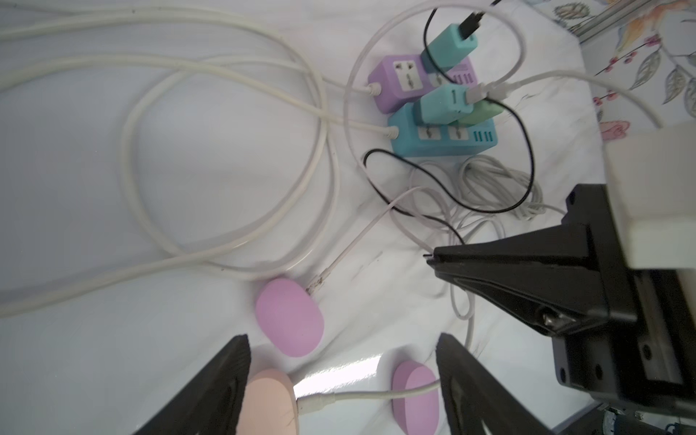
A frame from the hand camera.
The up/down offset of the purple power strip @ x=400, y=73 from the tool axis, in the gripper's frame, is 3.7 in up.
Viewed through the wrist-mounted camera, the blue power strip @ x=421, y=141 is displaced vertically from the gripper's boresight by 1.2 in up.
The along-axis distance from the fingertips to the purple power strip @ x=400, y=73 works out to 9.7 in.
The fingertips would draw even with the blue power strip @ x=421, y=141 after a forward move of 8.4 in.
